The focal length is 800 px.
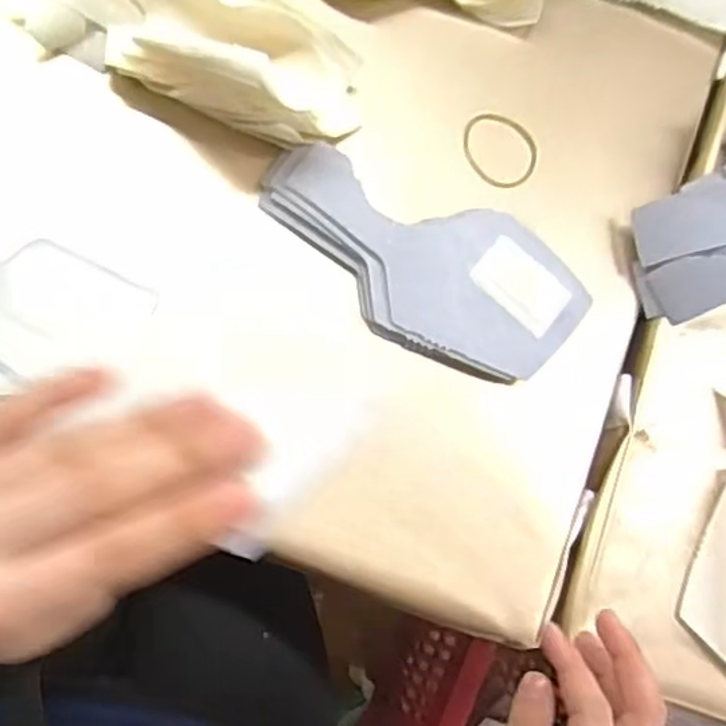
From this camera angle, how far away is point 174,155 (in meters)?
0.47

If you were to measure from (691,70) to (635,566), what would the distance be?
309 mm

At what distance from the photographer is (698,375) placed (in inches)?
20.97

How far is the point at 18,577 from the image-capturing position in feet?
0.65

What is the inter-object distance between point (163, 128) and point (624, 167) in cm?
27.9

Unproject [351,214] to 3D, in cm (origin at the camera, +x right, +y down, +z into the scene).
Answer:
(-1.2, -8.0, 47.3)

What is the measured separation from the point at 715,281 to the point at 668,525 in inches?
5.58

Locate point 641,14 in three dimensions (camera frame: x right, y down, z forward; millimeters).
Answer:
(160, -208, 568)

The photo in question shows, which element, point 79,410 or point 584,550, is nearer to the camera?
point 79,410

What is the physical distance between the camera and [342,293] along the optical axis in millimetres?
489

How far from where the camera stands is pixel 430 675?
0.70m

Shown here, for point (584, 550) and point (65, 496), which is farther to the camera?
point (584, 550)

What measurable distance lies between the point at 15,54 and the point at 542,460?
0.39 meters

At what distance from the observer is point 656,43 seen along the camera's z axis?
0.57m

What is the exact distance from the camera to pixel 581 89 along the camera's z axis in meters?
0.55

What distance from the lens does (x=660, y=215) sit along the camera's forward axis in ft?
1.72

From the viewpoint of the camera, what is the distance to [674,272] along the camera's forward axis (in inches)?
20.48

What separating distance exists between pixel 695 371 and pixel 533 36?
0.23 m

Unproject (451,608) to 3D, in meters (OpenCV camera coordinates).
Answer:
(0.046, 0.142, 0.462)

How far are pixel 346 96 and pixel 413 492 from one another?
9.16 inches
